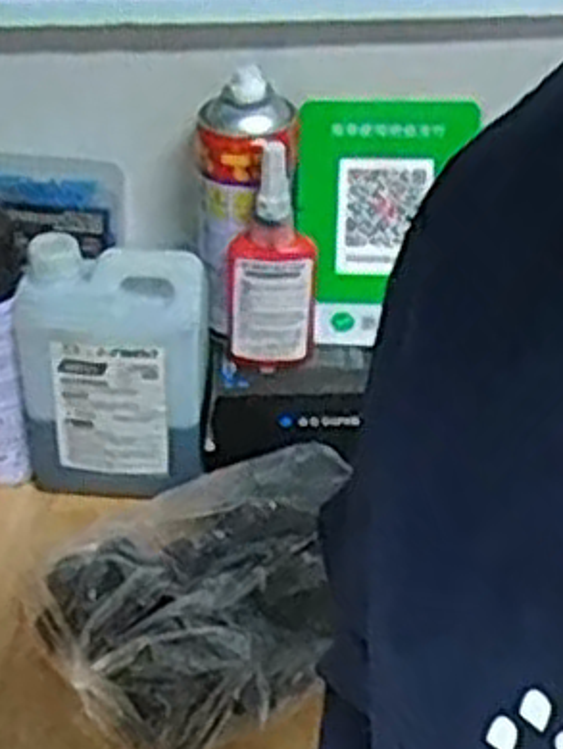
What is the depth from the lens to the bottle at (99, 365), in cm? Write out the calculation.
Edge pixels: (114, 248), (114, 497)
Physical span across the view ≈ 16.7 cm
Span in pixels = 497 - 248 = 249 px
Focal length ≈ 1230 px
Distance from the camera = focal length × physical span / span in pixels = 1230 × 16.7 / 249 = 82.5 cm
